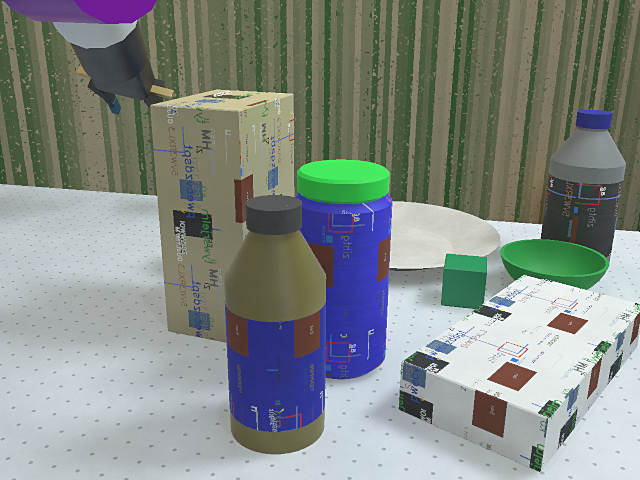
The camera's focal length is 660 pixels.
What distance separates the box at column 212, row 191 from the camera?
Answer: 453 mm
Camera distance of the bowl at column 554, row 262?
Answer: 615 mm
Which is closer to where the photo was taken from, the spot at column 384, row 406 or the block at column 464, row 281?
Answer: the spot at column 384, row 406
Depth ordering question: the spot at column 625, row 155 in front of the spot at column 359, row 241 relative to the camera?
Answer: no
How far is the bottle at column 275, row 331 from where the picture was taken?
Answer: 344 mm
